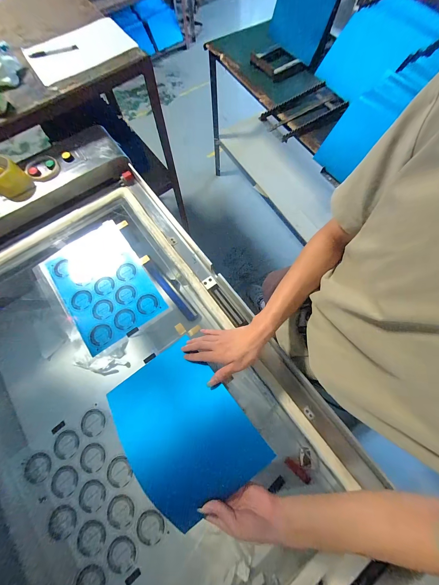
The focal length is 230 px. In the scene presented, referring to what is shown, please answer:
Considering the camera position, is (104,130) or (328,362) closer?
(328,362)

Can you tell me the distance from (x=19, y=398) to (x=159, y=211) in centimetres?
74.9

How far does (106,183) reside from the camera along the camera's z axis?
2.265 feet

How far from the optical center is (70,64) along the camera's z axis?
2.269 ft

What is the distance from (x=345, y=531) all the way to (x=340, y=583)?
18.6 centimetres

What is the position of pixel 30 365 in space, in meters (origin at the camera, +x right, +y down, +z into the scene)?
(-0.649, 0.250, 0.784)

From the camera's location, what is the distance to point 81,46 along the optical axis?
0.662 meters

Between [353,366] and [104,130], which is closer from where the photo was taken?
[353,366]

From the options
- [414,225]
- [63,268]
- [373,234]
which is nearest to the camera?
[414,225]

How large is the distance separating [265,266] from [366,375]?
1.367m

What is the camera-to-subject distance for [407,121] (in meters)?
0.229

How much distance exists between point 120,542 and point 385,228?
2.204 ft

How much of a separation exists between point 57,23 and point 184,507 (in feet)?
4.212

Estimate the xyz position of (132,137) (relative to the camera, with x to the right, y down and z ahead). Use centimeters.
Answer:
(-34.6, -62.1, 91.2)

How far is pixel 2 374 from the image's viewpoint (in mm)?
765

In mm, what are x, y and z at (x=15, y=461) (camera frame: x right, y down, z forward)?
(-559, 464, 625)

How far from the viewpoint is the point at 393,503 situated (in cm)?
32.9

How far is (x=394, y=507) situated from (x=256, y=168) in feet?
5.227

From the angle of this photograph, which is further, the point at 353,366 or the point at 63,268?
the point at 63,268

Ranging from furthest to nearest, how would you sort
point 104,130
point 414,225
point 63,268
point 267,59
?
point 267,59 > point 104,130 > point 63,268 > point 414,225

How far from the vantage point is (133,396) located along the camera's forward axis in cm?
47.7

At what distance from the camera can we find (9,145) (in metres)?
0.610

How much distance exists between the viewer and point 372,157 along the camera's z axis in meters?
0.280
